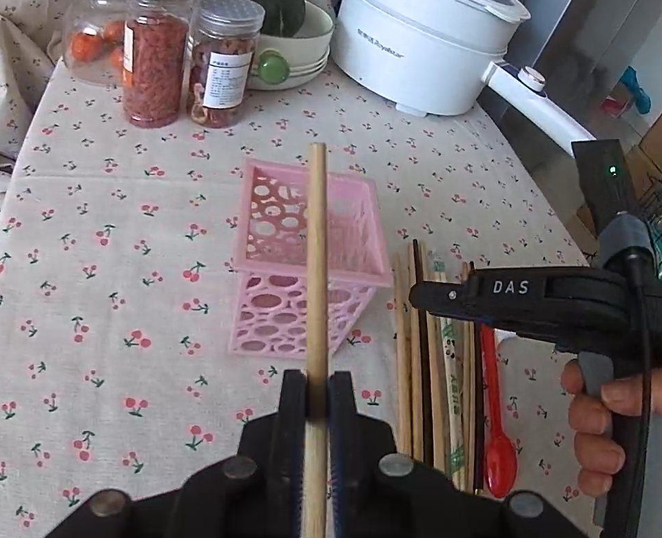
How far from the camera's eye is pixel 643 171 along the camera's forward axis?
89.8cm

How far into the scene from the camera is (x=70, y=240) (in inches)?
10.57

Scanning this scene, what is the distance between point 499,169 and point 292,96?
10.52 inches

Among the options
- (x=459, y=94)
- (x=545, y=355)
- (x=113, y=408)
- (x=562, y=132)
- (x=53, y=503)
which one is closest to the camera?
(x=53, y=503)

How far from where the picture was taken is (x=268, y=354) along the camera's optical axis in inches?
10.51

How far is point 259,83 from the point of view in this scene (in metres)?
0.419

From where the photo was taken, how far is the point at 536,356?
1.102 ft

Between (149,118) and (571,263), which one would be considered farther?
(571,263)

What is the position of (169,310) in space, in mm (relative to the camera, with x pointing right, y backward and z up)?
(-107, -268, -27)

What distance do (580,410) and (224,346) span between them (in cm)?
21.3

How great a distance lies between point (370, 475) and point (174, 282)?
0.781 feet

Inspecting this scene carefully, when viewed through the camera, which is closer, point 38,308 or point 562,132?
point 38,308

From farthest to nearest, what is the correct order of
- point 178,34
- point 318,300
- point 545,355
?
point 545,355
point 178,34
point 318,300

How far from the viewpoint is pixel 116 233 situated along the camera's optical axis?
11.20 inches

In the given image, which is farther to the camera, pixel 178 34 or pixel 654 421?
pixel 178 34

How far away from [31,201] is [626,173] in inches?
15.62

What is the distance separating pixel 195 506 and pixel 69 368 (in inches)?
8.25

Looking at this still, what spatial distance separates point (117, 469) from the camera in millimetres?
198

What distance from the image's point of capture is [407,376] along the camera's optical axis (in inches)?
11.29

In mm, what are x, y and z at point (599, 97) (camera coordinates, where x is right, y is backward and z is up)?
(827, -1032, 527)

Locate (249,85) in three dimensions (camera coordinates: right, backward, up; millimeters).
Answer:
(-87, -422, 198)

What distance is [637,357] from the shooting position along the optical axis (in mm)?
148

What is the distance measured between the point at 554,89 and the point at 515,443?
0.724 meters
